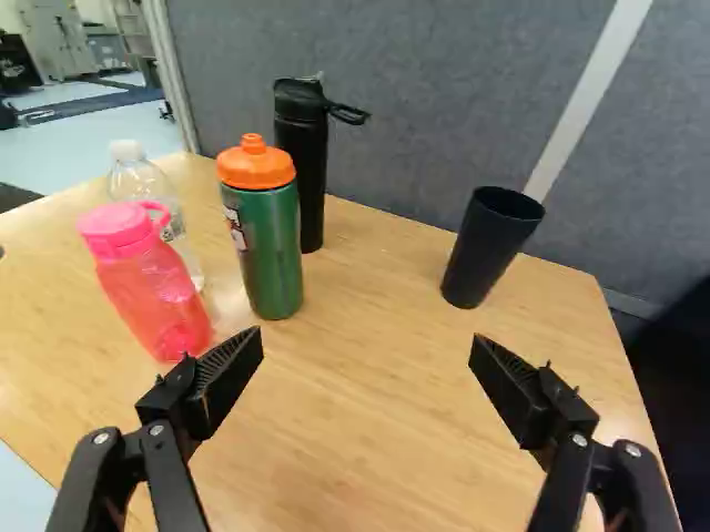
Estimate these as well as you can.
If a hook dragged the pink bottle at (144, 277) horizontally until it lined up with the picture's centre, would it move left or right?
A: right B: left
Answer: A
Picture a shutter sliding down over the image from the top. Which gets covered first: the pink bottle at (144, 277) or the green bottle at (257, 174)?
A: the green bottle B: the pink bottle
Answer: A
A tight bounding box around the green bottle at (257, 174) must grow to also include the pink bottle at (144, 277). Which side edge has to be pushed outward, the left or right one?
A: left B: right
Answer: A
